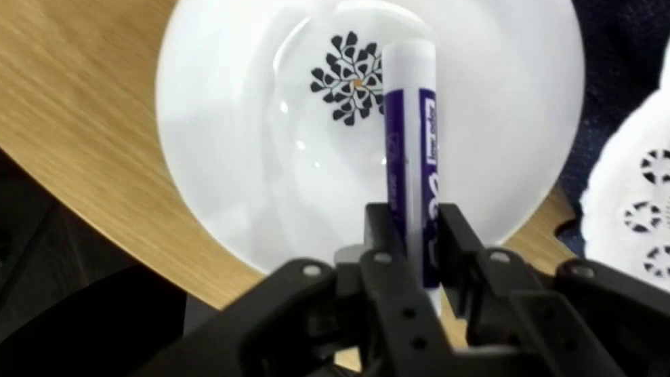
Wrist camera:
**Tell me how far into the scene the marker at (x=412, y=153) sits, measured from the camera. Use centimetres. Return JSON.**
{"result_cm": 15.4}

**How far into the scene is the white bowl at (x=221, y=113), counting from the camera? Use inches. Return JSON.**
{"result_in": 6.7}

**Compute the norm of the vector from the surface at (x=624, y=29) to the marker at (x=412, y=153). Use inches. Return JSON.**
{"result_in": 4.7}

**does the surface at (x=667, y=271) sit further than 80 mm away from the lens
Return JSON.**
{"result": true}

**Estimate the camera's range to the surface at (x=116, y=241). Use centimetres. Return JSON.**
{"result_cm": 24.4}

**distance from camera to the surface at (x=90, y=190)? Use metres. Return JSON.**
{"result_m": 0.239}

